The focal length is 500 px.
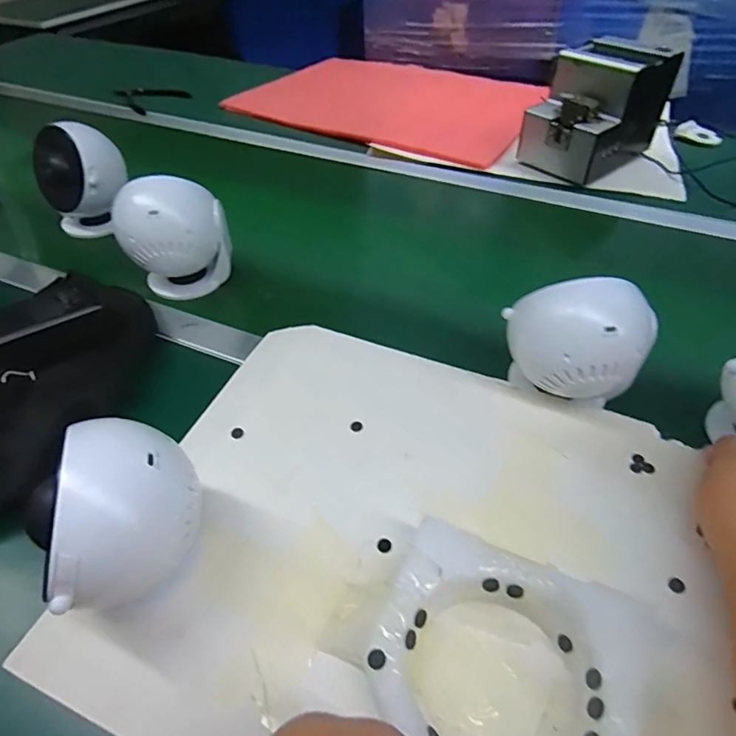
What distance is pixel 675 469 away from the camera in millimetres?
397

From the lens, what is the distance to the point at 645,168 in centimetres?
75.8

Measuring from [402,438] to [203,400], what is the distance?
18.3cm

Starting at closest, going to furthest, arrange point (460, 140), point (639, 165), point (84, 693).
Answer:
point (84, 693) < point (639, 165) < point (460, 140)

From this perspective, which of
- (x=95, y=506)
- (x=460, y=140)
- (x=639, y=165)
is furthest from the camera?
(x=460, y=140)

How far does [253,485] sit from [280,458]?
3.1cm

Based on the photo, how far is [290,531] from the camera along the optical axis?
0.372 metres

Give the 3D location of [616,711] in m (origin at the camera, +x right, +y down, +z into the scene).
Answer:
(0.138, 0.190, 0.274)

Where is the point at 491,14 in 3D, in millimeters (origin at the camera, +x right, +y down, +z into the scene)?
(244, -702, 985)

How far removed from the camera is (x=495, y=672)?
0.989 feet

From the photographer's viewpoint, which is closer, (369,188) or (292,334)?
(292,334)

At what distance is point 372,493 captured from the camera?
390mm

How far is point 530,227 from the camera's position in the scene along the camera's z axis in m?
1.090

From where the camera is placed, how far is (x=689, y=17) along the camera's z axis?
2.864 ft

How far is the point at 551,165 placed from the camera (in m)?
0.745

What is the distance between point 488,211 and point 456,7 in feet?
1.316

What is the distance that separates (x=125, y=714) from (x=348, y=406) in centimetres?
25.9

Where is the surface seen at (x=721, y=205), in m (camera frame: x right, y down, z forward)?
(0.489, -0.225, 0.686)

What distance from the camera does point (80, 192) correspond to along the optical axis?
1.928 feet

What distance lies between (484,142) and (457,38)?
0.846ft

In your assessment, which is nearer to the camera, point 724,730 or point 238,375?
point 724,730

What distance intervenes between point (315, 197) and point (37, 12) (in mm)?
1154

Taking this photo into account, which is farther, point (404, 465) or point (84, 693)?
point (404, 465)
